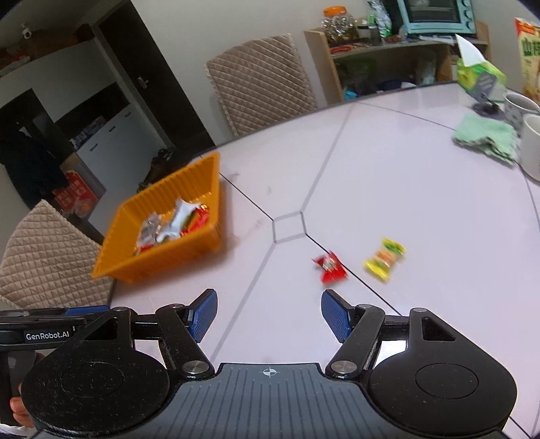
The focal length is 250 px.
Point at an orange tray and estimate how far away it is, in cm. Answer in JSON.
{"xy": [195, 182], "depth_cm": 48.8}
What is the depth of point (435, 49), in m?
0.75
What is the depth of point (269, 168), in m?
0.48
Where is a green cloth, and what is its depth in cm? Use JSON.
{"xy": [473, 128], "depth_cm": 31.6}
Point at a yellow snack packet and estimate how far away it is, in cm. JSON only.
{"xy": [379, 265], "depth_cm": 26.2}
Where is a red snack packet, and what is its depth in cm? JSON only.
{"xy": [334, 272], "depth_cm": 27.4}
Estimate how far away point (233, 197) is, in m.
0.47
